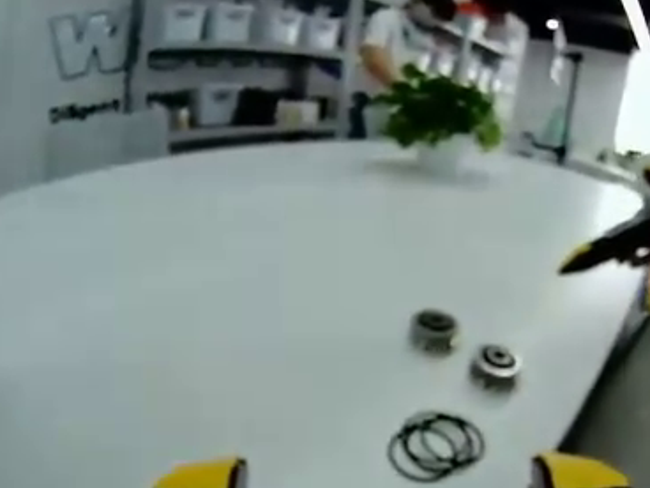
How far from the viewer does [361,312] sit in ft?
1.167

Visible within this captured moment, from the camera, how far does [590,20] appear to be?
340.4 centimetres

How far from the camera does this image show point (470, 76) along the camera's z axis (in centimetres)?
361.6

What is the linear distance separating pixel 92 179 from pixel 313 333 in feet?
2.936

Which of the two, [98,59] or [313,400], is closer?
[313,400]

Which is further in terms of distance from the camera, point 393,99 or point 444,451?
point 393,99

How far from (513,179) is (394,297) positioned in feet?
3.064

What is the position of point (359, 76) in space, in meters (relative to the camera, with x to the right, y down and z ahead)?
(0.216, -1.231, 2.558)

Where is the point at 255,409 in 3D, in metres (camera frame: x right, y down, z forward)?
(-0.051, 0.111, 0.237)

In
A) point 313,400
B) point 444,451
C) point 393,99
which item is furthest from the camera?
point 393,99

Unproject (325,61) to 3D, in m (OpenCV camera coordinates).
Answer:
(-0.034, -1.418, 2.667)

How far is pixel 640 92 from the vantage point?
133.37 inches

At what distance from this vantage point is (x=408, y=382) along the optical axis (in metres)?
0.265

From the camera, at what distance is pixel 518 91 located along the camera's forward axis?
4.452m

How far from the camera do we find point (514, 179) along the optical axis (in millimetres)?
1101

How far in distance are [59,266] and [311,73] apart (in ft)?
9.413

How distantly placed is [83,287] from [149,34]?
191.5 cm

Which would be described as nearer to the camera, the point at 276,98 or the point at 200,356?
the point at 200,356

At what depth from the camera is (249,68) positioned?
260.0 centimetres

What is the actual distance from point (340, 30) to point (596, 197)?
2108 mm

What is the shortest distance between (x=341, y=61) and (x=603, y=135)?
3906mm

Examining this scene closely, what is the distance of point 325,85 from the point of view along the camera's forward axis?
301.4 cm

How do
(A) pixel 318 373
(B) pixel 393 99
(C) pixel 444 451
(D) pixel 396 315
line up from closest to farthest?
(C) pixel 444 451, (A) pixel 318 373, (D) pixel 396 315, (B) pixel 393 99
